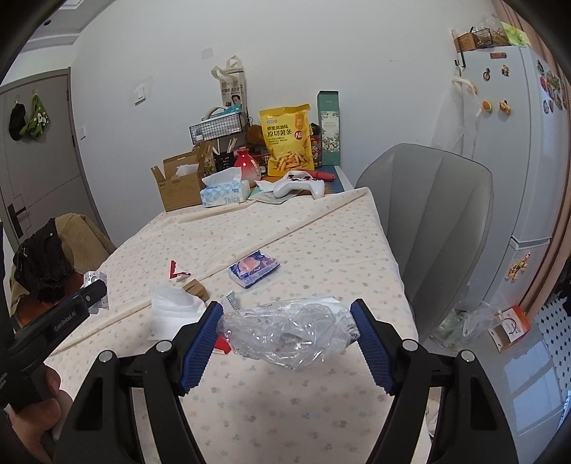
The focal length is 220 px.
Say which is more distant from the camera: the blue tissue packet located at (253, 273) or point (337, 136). point (337, 136)
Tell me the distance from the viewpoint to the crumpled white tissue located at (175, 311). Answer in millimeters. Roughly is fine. 281 mm
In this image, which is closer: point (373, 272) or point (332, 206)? point (373, 272)
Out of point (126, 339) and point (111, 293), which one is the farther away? point (111, 293)
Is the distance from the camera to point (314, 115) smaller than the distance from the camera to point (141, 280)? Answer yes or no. no
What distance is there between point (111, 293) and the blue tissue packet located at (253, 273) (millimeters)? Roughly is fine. 327 mm
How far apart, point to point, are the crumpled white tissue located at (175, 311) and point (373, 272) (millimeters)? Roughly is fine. 311 mm
